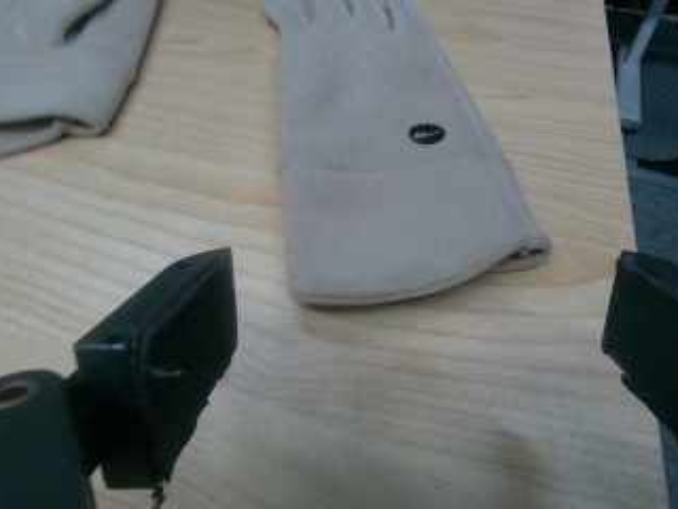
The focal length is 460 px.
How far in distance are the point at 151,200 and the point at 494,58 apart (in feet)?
0.630

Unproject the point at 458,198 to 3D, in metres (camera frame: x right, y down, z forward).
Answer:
(0.043, -0.020, 0.161)

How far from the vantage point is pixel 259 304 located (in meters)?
0.144

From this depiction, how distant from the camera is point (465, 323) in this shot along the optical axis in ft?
0.447

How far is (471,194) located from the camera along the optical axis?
16.3cm

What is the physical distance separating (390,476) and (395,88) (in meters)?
0.154

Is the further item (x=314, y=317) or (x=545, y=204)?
(x=545, y=204)

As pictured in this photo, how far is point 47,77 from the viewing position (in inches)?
8.41

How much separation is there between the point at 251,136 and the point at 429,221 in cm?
9.2

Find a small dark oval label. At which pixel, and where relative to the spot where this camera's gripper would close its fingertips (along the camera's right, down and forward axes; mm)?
(429, 134), offset (19, -54, 71)

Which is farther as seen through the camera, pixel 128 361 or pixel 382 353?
pixel 382 353

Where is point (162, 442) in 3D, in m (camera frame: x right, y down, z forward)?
(-0.026, 0.028, 0.070)

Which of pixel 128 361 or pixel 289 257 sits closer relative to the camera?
pixel 128 361

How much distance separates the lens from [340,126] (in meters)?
0.183

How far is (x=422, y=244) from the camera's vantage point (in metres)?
0.147

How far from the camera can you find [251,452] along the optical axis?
0.115m

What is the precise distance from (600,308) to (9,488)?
146 mm

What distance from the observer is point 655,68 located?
4.789ft
